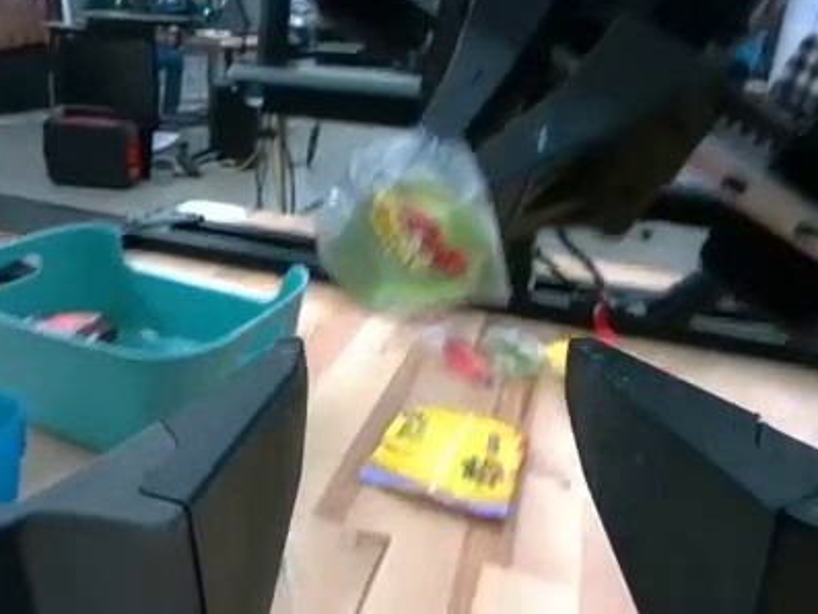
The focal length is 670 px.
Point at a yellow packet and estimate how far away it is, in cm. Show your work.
Position in the image: (448, 456)
Edges: (383, 436), (517, 476)
Size in the image = √((517 − 383)² + (476 − 436)²) = 140 px
Actual size ≈ 7.7 cm
Distance from the camera = focal length × actual size / size in the image = 670 × 7.7 / 140 = 36.9 cm
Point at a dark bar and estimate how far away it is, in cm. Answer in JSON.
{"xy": [275, 5], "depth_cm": 98.9}
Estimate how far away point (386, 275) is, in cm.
13.6
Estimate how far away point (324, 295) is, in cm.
58.3
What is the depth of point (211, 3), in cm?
477.1
